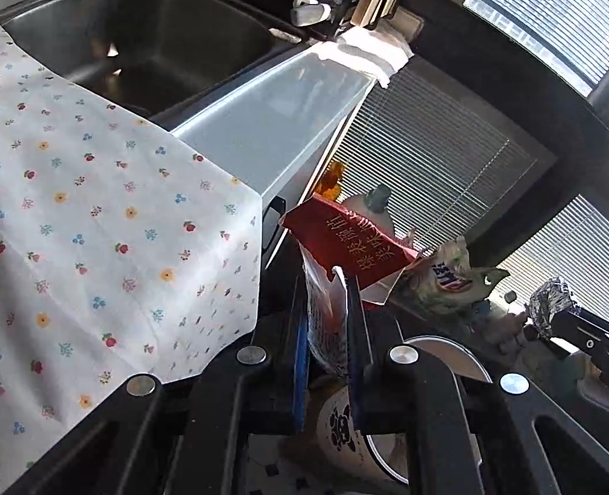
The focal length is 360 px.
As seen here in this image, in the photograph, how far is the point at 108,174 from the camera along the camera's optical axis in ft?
0.66

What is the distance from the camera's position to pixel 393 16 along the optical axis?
500mm

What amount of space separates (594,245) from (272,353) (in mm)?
938

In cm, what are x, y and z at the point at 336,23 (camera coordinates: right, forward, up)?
(4.0, 39.8, 28.5)

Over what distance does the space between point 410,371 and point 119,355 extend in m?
0.15

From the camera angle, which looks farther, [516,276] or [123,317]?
[516,276]

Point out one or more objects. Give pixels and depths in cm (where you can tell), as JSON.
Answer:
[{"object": "floral cloth", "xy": [31, 243], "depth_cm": 15.9}, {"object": "steel sink", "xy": [160, 38], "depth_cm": 46.6}, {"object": "foil ball", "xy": [550, 300], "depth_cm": 22.9}, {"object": "bin", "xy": [441, 351]}]

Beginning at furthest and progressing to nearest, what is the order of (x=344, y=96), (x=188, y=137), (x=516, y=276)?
(x=516, y=276), (x=344, y=96), (x=188, y=137)

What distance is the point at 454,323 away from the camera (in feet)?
3.02

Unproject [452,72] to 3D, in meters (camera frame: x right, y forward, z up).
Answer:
(0.276, 0.573, 0.317)

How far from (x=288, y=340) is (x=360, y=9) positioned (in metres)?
0.43

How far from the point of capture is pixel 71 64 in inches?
15.84

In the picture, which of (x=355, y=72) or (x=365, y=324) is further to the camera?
(x=355, y=72)

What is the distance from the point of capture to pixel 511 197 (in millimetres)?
710

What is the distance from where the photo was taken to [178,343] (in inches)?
8.01

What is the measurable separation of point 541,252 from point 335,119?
724 mm

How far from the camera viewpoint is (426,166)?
0.75m

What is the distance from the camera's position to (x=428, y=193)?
796 millimetres
